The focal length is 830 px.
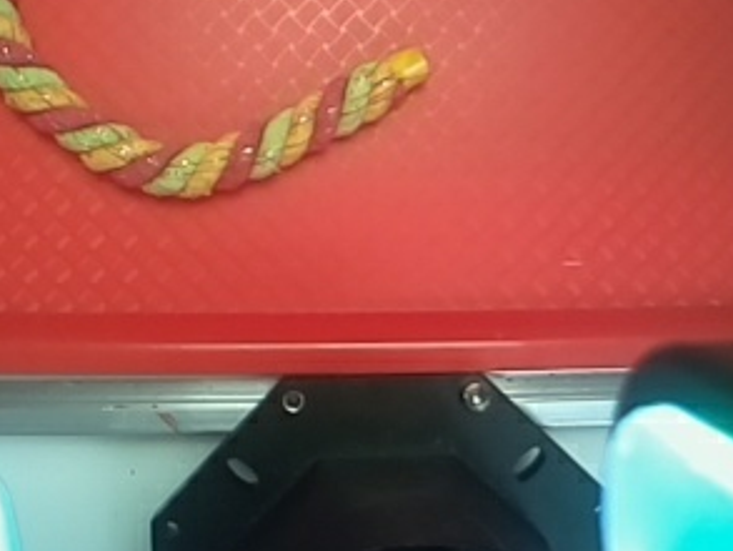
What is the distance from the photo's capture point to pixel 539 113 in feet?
0.956

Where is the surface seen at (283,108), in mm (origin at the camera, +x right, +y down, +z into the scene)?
(-28, -57, 283)

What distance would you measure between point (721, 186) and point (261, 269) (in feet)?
0.548

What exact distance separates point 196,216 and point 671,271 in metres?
0.169

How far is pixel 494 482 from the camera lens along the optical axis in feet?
0.931

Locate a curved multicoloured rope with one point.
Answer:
[96,141]

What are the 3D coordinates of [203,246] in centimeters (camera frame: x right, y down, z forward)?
(-5.6, -0.9, 28.5)

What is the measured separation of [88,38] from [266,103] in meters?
0.067

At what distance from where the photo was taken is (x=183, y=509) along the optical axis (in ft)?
0.916

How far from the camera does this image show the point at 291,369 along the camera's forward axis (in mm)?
282

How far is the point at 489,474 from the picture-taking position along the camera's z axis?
0.934 feet

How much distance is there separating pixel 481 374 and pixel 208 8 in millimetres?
158

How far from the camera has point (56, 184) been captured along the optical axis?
279mm

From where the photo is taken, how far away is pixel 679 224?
0.980 feet

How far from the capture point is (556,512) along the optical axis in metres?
0.287
